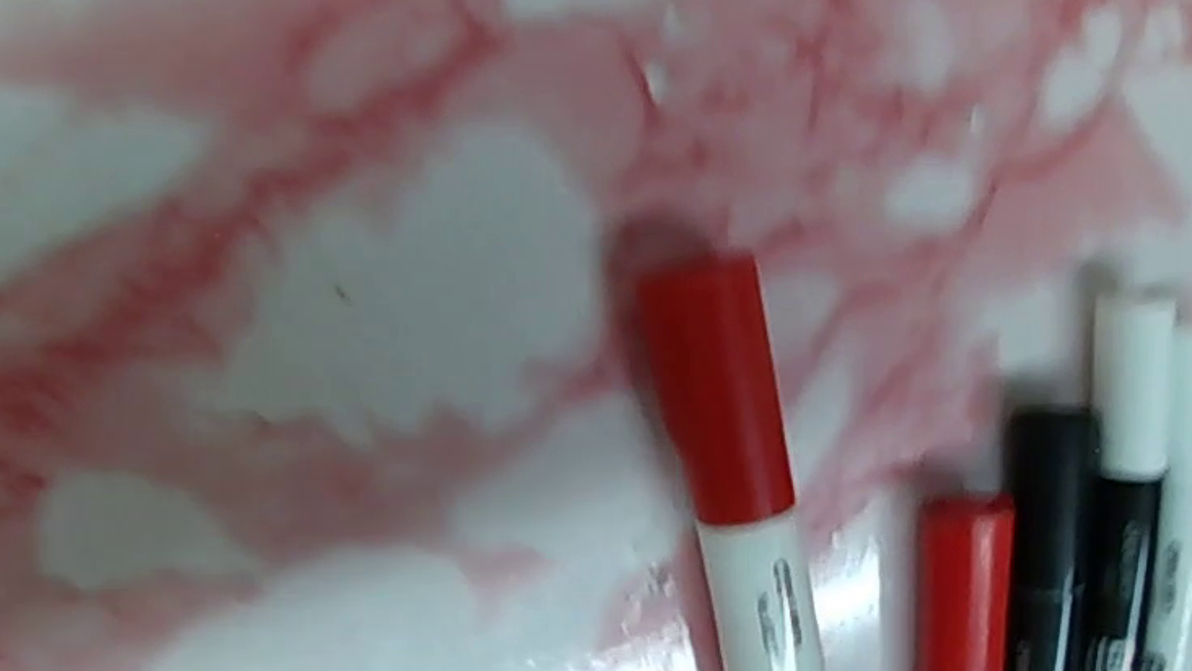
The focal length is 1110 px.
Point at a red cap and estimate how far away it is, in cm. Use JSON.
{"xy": [704, 311], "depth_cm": 15.3}
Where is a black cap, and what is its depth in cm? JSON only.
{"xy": [1051, 451], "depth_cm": 17.8}
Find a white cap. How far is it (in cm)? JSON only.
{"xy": [1130, 329], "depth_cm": 17.8}
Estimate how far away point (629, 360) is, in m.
0.17
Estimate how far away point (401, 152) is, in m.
0.15
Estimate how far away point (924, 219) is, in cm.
17.6
